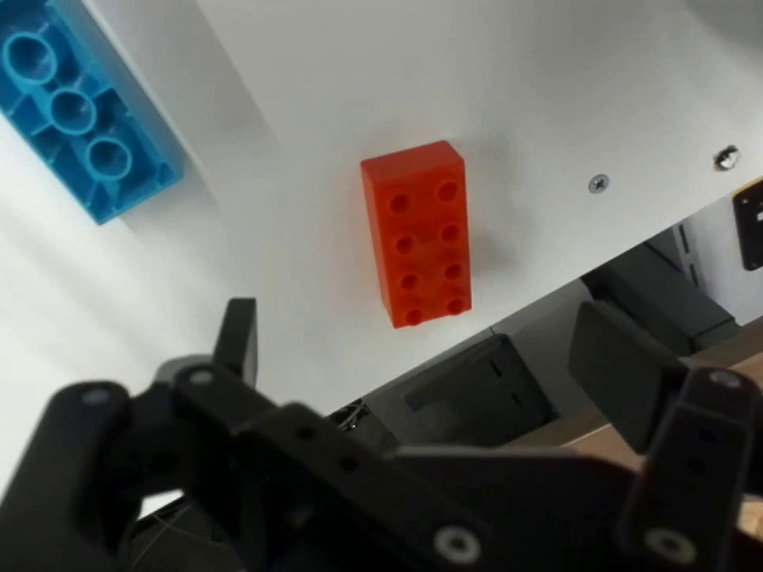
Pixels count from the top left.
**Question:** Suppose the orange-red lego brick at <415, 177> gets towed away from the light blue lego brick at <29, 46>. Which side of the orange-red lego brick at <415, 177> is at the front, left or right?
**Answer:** Right

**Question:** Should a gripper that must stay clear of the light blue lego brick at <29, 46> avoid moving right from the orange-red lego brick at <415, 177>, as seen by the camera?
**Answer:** No

